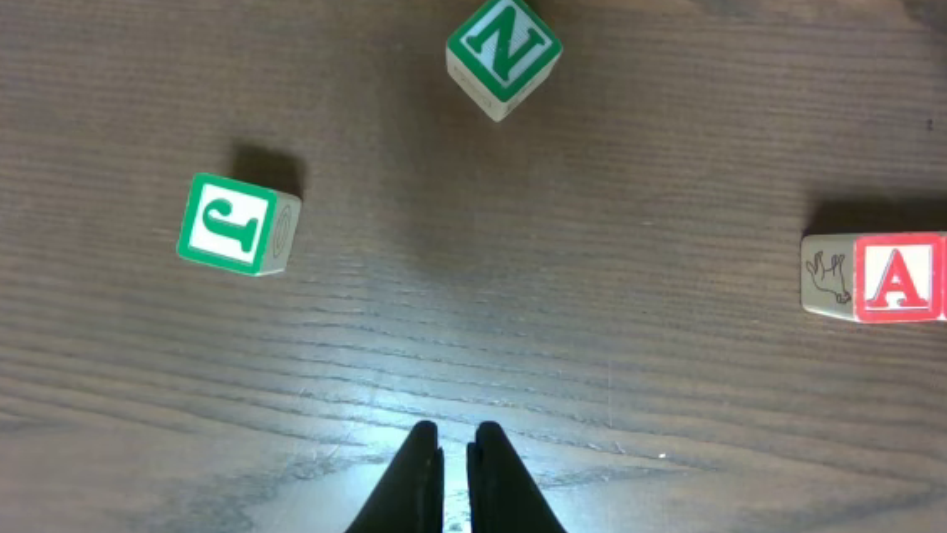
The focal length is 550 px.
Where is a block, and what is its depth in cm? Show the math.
Pixel: (505, 49)
Endpoints: (468, 21), (535, 87)
Size in pixels = sqrt((535 - 468)**2 + (87 - 21)**2) = 94 px
Physical size ~ 3.1 cm
Depth = focal length * physical size / size in pixels = 550 * 3.1 / 94 = 18.1 cm
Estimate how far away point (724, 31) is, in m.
0.211
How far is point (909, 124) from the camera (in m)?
0.211
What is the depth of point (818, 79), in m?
0.211
